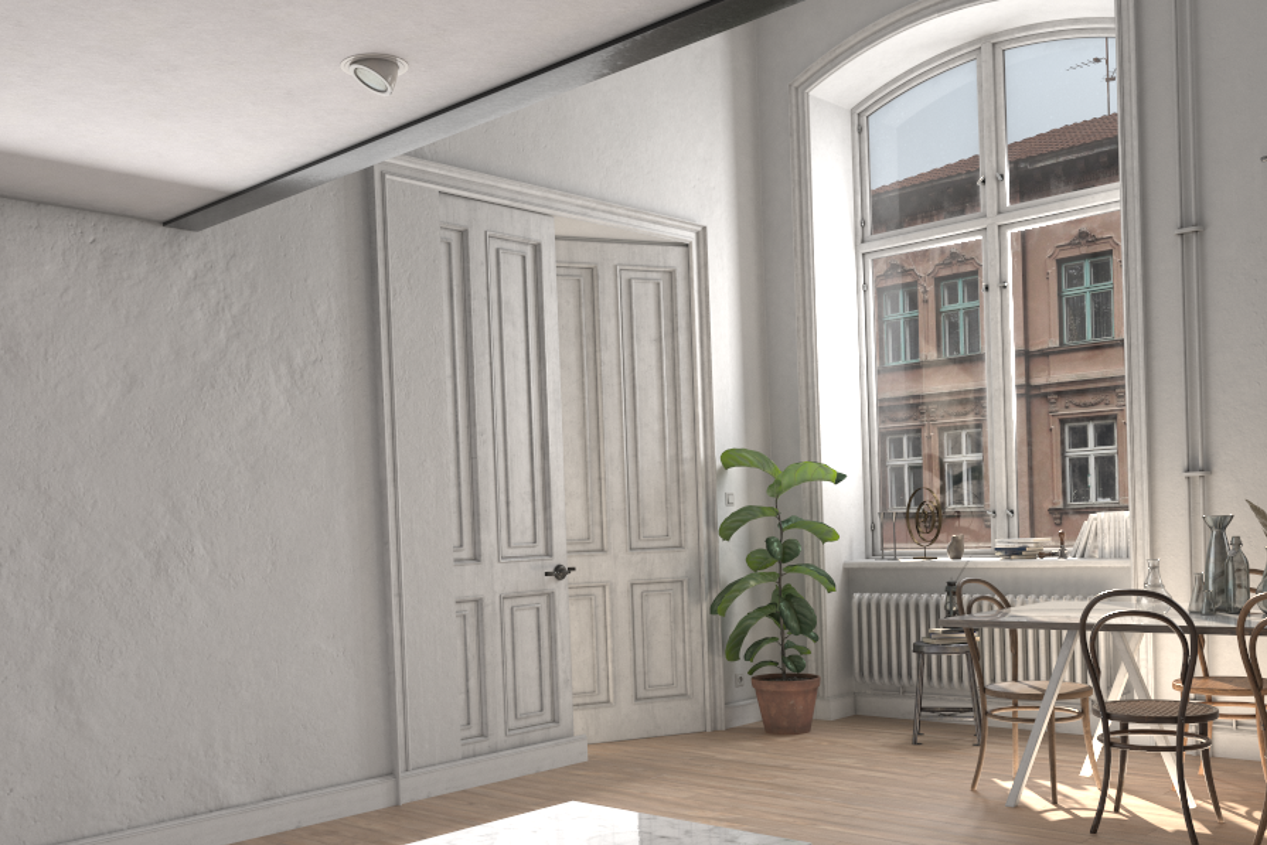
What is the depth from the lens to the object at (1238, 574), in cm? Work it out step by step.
Edges: (1237, 535), (1237, 612)
Real size across the line of sight: about 30.1 cm
Apparent size = 612 - 535 = 77 px
Focal length: about 1260 px
Depth = focal length * real size / apparent size = 1260 * 30.1 / 77 = 492.5 cm
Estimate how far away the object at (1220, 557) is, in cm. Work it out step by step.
Edges: (1218, 515), (1215, 611)
Real size across the line of sight: about 39.1 cm
Apparent size = sqrt((1218 - 1215)^2 + (611 - 515)^2) = 96 px
Depth = focal length * real size / apparent size = 1260 * 39.1 / 96 = 513.2 cm
